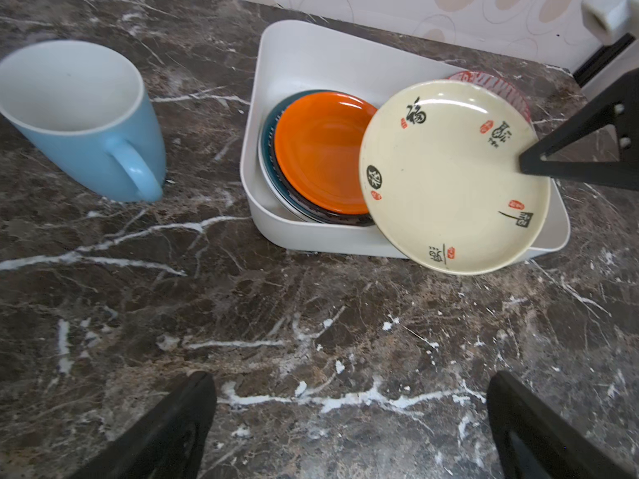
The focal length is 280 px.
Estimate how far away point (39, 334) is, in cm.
21.5
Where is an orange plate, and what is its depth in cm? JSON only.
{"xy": [321, 126], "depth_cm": 32.3}
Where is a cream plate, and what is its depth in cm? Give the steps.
Position in the image: (456, 207)
Edges: (424, 82), (483, 272)
Apparent size = √((483 - 424)² + (272 - 82)²) = 199 px
Real size ≈ 15.0 cm
Depth = focal length × real size / apparent size = 280 × 15.0 / 199 = 21.1 cm
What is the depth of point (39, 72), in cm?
20.3
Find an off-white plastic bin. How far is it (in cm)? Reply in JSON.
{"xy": [308, 58], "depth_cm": 36.6}
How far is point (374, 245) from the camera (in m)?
0.28
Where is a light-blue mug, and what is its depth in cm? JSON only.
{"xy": [68, 90], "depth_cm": 22.2}
